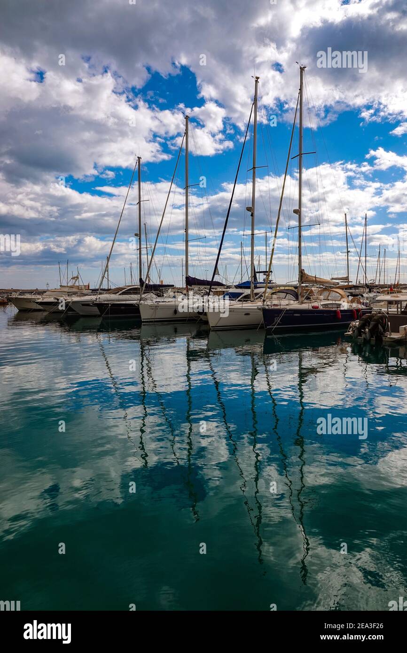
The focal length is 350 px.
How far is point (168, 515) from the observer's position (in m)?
6.04

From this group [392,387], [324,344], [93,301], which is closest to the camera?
[392,387]

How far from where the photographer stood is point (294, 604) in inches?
167

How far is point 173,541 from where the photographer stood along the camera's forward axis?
5355mm

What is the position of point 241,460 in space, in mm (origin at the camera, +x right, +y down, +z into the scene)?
(871, 3040, 8070)

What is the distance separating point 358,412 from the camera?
11164 millimetres

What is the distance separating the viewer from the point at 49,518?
5938mm

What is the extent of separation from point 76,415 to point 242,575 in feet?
26.1

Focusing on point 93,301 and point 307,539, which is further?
point 93,301

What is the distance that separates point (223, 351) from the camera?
23188 mm

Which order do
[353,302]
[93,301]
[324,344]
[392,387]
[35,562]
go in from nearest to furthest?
[35,562] → [392,387] → [324,344] → [353,302] → [93,301]

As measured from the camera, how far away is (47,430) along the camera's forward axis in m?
9.96

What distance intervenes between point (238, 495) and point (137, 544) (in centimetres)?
209

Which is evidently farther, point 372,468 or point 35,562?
point 372,468

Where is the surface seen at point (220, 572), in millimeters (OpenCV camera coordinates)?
(222, 3279, 4730)

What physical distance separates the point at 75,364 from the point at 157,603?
16.6 metres

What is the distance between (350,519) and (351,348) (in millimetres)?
19593

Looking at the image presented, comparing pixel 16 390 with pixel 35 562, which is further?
pixel 16 390

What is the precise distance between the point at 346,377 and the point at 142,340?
17.1 meters

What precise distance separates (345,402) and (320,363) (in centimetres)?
690

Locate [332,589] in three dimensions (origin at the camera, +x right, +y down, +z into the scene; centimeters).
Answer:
(161, 331, 445)

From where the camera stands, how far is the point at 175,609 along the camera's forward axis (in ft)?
13.8

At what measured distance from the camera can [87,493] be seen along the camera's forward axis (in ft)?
22.0
